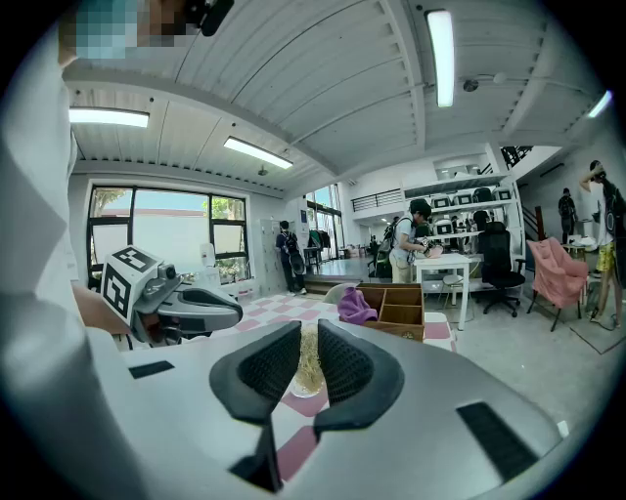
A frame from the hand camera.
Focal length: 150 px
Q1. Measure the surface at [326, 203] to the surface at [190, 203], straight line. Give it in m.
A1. Roughly 4.41 meters.

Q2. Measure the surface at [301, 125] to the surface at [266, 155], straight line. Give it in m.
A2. Roughly 0.72 meters.

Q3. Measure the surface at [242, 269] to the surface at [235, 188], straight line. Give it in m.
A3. Roughly 2.06 meters.

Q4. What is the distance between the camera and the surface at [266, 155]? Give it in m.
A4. The depth is 2.03 meters.

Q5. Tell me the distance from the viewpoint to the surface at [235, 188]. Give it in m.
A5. It's roughly 3.26 meters from the lens.

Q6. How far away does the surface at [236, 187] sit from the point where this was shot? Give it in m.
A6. About 3.22 meters.

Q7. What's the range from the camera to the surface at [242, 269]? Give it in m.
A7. Close to 3.66 meters.

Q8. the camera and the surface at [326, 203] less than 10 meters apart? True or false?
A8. true

